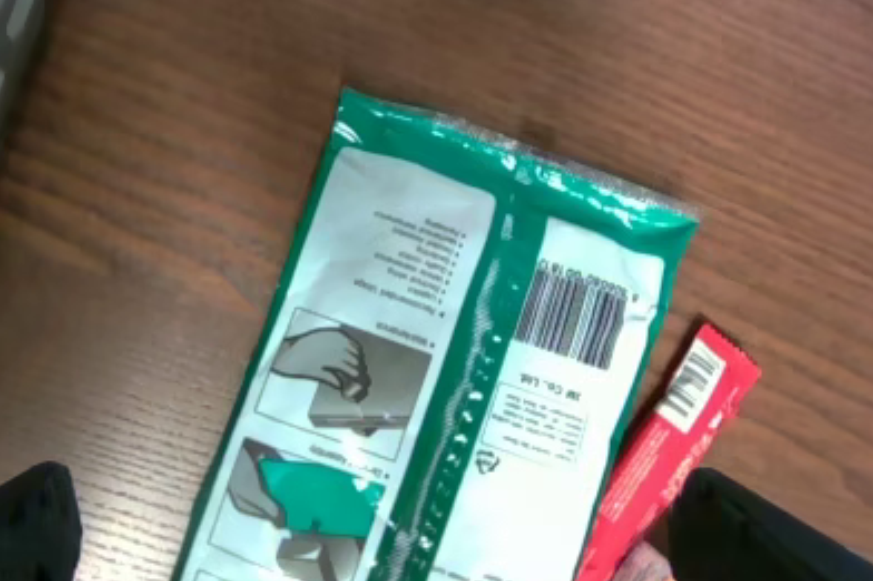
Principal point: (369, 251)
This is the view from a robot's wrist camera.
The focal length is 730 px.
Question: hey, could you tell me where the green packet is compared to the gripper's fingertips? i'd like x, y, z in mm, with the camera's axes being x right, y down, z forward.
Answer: (12, 49, 153)

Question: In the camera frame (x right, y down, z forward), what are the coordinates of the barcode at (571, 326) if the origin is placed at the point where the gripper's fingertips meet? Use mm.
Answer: (72, -7, 162)

